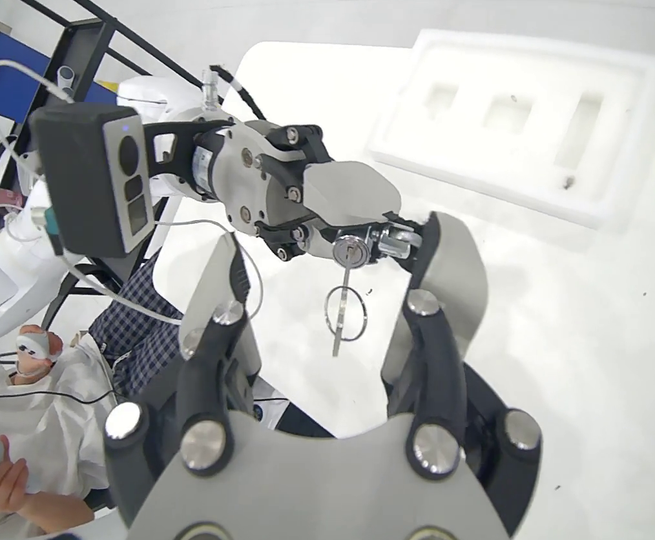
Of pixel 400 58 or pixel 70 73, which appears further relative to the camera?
pixel 70 73

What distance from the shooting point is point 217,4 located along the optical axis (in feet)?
5.282

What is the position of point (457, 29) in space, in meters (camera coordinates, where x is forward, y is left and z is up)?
(1.004, -0.470, 0.875)

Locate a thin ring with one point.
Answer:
(347, 312)

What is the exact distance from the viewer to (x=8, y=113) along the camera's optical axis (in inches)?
52.89

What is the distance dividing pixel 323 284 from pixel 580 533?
0.429m

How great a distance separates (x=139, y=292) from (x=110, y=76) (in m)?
2.042

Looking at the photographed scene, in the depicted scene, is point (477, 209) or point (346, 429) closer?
point (477, 209)

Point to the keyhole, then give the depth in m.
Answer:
(351,252), 0.158 m

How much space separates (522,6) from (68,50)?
1.470 metres

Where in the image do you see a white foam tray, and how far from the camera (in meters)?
(496, 180), 0.364 meters

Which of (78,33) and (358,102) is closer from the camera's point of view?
(358,102)

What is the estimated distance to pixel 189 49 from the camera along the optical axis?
1.665m

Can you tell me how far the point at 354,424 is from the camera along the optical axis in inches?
18.14

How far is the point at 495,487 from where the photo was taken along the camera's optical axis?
64 mm

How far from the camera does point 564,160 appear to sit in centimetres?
33.8

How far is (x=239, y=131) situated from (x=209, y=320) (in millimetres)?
140

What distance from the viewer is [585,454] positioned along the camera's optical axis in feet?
1.109

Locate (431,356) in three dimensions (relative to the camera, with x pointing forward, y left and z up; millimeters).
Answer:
(78, -25, -21)

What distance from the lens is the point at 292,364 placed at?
513 mm
